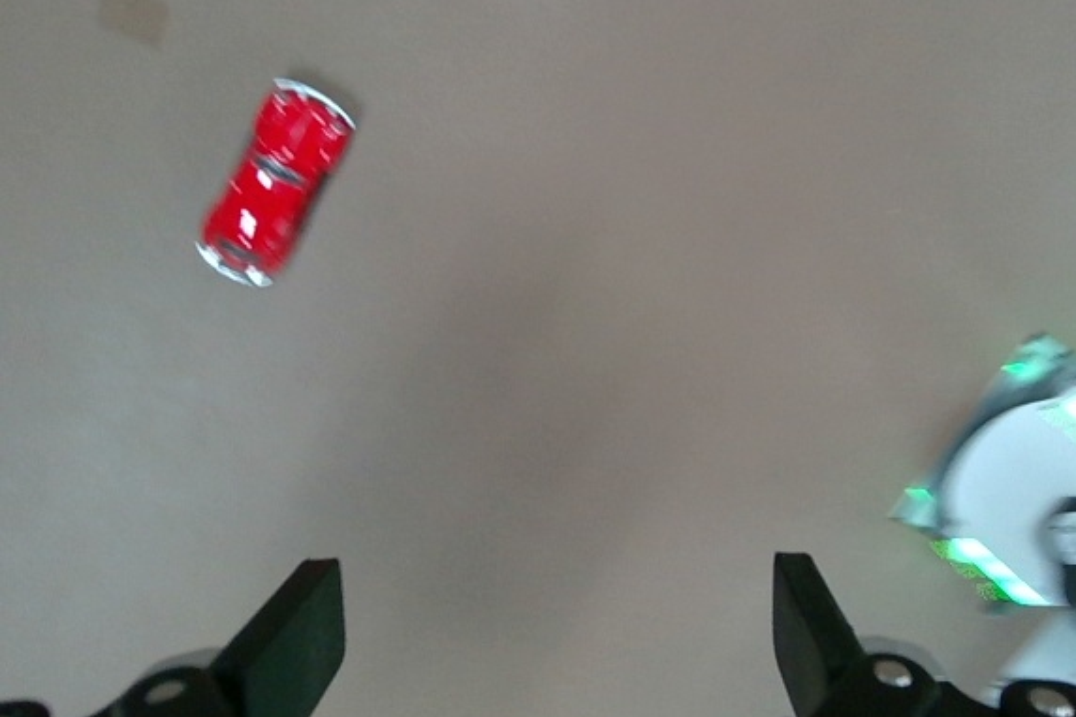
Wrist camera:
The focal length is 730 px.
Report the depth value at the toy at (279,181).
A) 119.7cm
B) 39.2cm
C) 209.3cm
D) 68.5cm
B) 39.2cm
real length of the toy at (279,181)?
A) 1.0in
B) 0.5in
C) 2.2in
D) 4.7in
D) 4.7in
